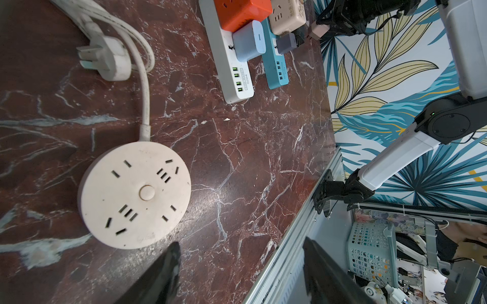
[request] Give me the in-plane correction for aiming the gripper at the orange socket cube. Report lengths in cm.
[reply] 0.7 cm to the left and 14.4 cm up.
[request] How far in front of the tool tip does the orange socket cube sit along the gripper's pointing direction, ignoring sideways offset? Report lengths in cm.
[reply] That'd be 23.2 cm.
